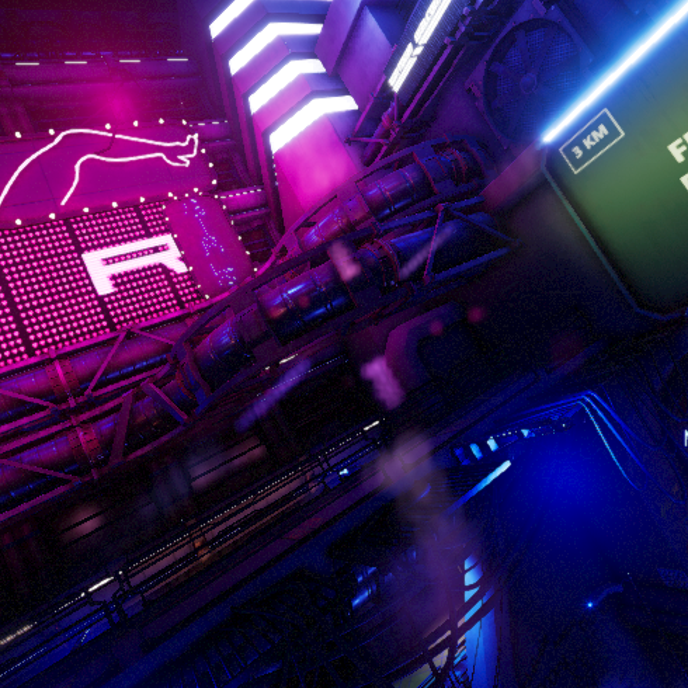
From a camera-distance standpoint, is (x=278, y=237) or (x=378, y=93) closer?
(x=378, y=93)

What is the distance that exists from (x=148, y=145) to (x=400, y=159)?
14.1 m

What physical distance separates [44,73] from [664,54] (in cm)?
2660

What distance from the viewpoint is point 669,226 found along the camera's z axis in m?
10.2

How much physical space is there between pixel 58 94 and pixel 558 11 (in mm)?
23652

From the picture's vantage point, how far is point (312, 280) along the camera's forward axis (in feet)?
38.5

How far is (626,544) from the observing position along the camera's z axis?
1555cm

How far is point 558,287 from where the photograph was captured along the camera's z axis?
1393 centimetres

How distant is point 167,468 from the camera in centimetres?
1938

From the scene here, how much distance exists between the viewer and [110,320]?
18.9 m

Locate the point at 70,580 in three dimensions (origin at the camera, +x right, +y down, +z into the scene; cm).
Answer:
(-986, 849, 1738)

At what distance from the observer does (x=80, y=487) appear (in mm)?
16487

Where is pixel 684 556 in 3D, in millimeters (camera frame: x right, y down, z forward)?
(10710, 6613, 14200)

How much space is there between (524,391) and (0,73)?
27099 millimetres

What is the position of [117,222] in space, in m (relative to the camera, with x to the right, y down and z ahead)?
(-10.15, -5.54, 20.25)

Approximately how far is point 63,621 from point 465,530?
14048 millimetres

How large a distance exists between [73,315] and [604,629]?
22.7m

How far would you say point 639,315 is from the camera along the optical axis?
12.2 meters

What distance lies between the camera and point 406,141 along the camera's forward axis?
769 inches

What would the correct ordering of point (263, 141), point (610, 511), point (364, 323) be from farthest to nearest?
1. point (263, 141)
2. point (610, 511)
3. point (364, 323)

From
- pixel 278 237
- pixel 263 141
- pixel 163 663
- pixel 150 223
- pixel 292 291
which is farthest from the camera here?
pixel 278 237

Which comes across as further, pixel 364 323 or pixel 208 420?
pixel 208 420

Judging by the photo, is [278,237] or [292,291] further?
[278,237]
